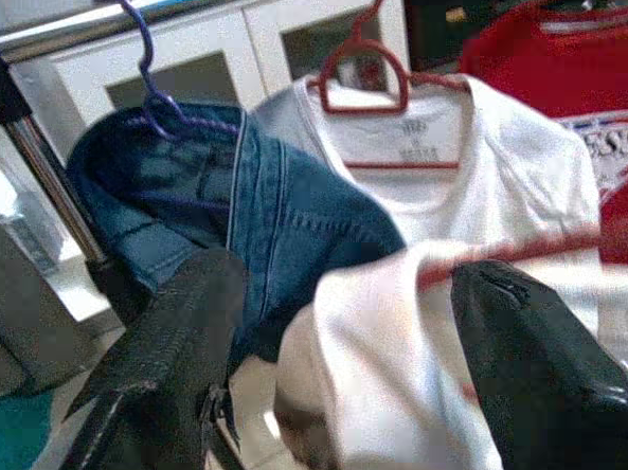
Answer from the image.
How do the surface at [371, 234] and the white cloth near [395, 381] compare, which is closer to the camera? white cloth near [395, 381]
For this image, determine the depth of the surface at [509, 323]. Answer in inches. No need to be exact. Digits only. 3
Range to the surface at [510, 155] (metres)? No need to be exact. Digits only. 0.36
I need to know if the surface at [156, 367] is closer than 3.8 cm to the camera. No.
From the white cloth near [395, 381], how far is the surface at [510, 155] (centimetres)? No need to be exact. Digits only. 29
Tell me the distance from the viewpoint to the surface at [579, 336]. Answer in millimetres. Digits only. 67
